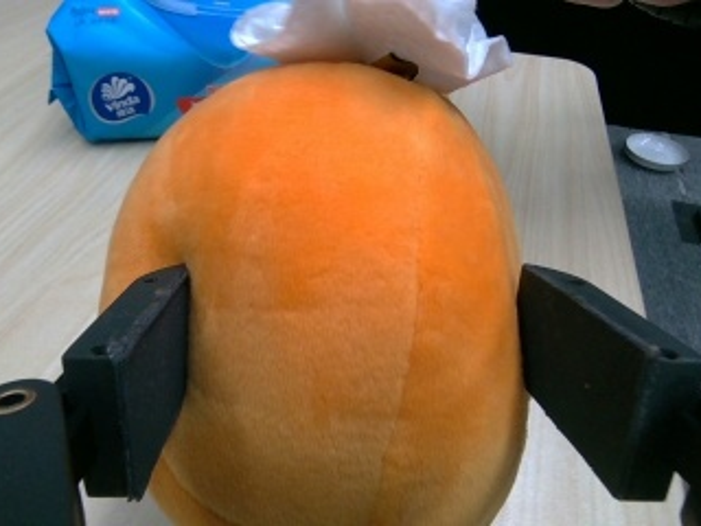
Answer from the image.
The distance from the camera to the orange plush located at (331, 296) is 7.4 cm.
The distance from the camera to point (145, 211) is 9.2 cm.
The distance from the camera to point (261, 481) is 7.5 cm.
The distance from the camera to point (130, 290) is 7.7 cm.
The distance from the camera to point (257, 424) is 7.5 cm.
